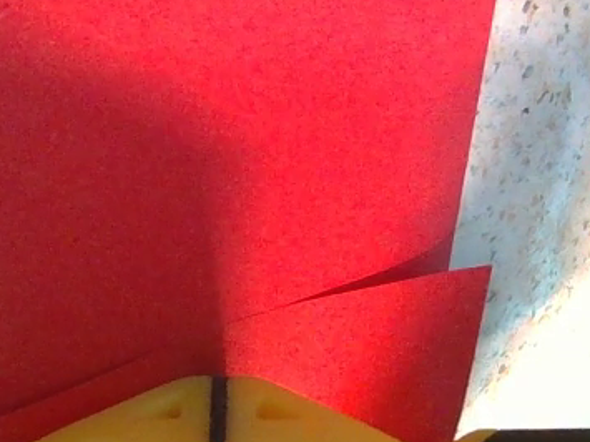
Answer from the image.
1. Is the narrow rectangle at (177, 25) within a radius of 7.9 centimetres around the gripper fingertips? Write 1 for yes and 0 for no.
1
